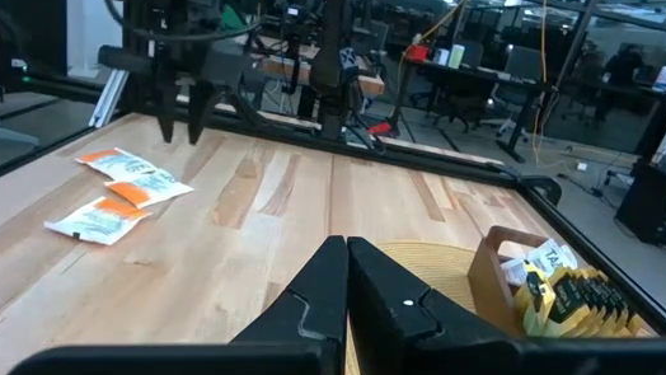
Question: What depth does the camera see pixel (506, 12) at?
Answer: Pixel (506, 12) sits about 344 cm away.

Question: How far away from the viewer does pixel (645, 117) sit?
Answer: Estimated at 360 cm.

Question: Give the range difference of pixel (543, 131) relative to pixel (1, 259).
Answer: By about 351 cm.

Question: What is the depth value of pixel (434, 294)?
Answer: Roughly 7 cm.

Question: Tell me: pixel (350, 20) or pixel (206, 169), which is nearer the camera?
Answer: Pixel (206, 169), I think.

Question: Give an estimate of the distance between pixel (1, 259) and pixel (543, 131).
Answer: My estimate is 417 cm.

